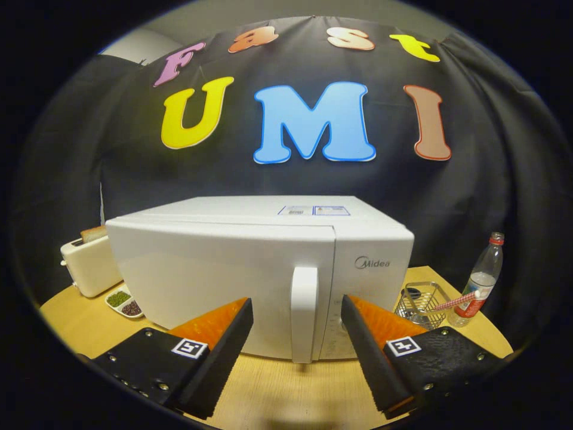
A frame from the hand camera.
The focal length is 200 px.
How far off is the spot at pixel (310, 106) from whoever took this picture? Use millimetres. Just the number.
486
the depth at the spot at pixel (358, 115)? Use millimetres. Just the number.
460
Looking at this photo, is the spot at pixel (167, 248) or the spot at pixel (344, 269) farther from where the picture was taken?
spot at pixel (167, 248)
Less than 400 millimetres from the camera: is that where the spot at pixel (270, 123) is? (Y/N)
N
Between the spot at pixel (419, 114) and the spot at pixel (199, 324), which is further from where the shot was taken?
spot at pixel (419, 114)
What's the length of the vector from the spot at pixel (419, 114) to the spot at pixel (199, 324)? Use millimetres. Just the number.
693
